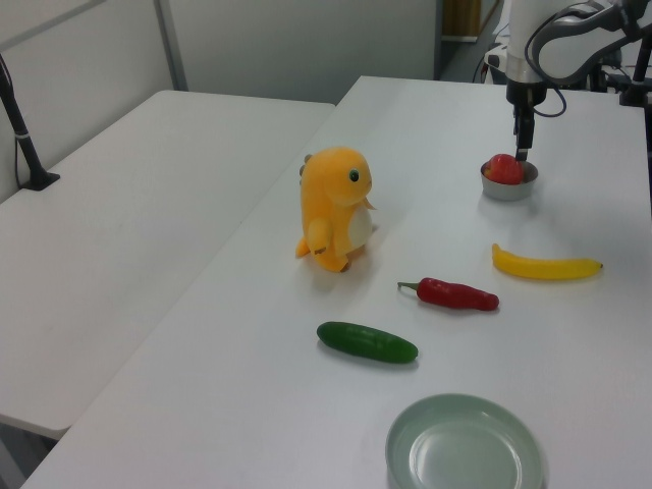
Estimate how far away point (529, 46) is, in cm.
109.7
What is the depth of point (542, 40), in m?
1.00
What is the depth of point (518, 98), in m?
1.18
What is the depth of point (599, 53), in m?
0.96
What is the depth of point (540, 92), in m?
1.17
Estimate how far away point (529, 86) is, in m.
1.18
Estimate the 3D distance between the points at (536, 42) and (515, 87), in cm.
15.6
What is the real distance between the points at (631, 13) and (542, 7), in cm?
17.2
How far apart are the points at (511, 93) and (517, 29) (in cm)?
13.2
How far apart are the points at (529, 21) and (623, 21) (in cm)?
18.2
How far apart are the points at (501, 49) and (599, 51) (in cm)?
25.5
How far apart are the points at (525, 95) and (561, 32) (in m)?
0.20
